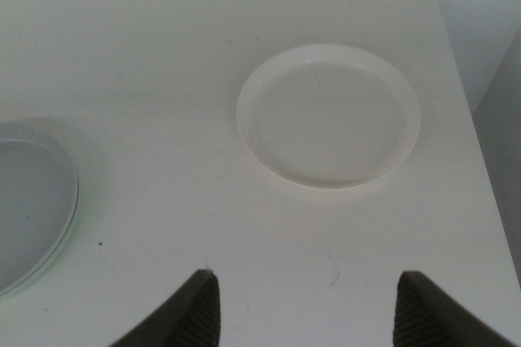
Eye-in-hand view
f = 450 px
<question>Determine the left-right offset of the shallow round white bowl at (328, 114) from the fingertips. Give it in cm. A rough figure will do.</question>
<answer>right by 4 centimetres</answer>
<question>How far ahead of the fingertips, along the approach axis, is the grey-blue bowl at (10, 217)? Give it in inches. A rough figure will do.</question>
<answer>11 inches</answer>
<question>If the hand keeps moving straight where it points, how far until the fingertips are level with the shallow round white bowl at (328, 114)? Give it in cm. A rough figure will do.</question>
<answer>37 centimetres</answer>
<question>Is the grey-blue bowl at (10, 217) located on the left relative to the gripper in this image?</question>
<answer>yep</answer>
